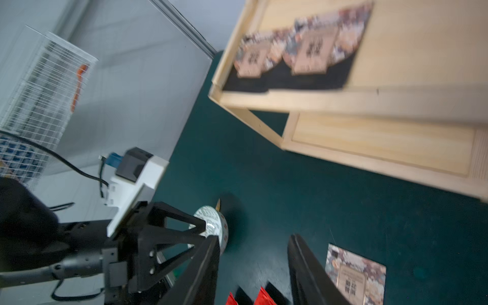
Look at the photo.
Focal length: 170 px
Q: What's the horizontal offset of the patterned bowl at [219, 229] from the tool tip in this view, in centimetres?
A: 6.1 cm left
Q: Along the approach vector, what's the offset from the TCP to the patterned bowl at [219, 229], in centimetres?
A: 19.3 cm
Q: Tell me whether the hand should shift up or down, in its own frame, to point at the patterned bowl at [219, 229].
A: down
